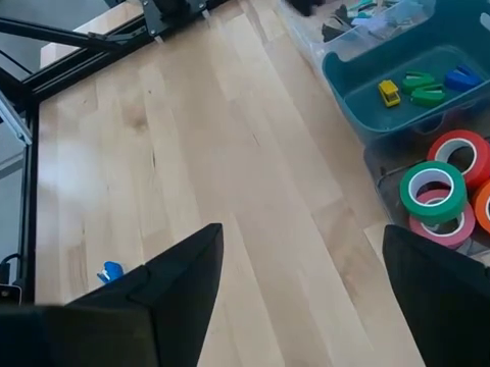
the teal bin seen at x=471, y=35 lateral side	Right
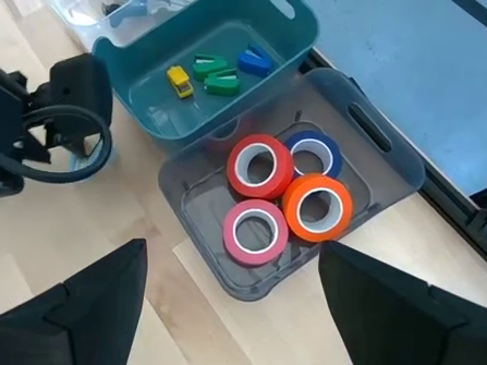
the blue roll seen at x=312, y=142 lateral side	Right
